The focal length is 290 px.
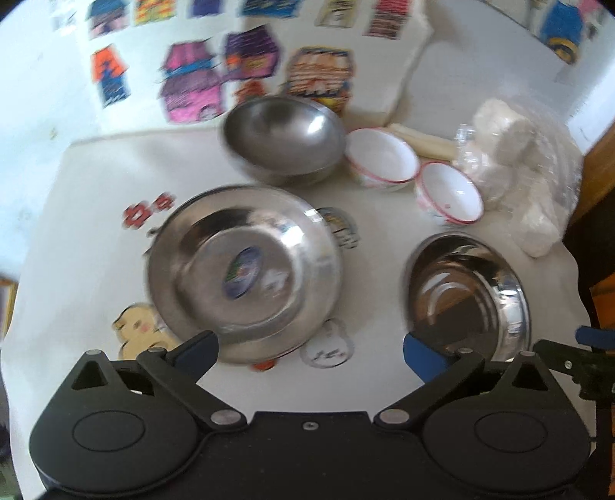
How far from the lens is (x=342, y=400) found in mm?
209

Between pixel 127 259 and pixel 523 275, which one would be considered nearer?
pixel 127 259

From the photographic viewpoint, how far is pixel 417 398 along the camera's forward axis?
65mm

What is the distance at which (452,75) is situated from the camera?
0.870ft

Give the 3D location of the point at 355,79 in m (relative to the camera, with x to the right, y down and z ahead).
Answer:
(0.052, -0.212, 0.278)

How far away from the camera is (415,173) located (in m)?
0.288

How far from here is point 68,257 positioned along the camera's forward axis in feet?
0.701

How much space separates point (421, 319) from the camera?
238mm

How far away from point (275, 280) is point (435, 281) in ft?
0.489

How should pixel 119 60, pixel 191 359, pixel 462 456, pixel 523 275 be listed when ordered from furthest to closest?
pixel 523 275 > pixel 119 60 > pixel 191 359 > pixel 462 456

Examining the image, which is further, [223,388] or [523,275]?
[523,275]

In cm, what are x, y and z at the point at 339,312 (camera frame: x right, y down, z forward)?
(2.5, 4.0, 24.3)

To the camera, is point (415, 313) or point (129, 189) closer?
point (415, 313)

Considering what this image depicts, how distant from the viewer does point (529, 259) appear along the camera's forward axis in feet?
1.031

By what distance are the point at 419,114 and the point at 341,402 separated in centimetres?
35.2

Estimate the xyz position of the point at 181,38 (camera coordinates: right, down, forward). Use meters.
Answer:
(-0.129, -0.228, 0.200)

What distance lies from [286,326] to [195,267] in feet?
0.309

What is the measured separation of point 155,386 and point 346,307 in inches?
7.52

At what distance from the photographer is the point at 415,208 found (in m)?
0.312

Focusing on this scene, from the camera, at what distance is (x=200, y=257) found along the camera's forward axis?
240mm

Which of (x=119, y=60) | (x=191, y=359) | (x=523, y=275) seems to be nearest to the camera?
(x=191, y=359)

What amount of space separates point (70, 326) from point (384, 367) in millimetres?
283

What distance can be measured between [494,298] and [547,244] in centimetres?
12.0
